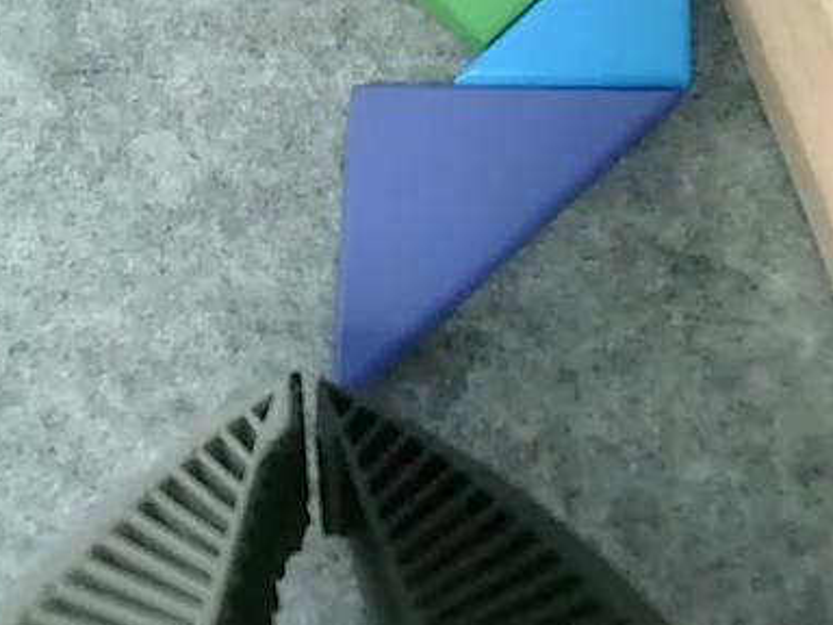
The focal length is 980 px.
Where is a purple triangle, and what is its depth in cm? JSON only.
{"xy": [458, 172], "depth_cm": 14.0}
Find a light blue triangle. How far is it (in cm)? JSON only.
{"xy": [614, 24], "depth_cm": 14.2}
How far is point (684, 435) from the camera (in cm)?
13.7
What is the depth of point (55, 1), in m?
0.165
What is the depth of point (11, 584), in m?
0.143
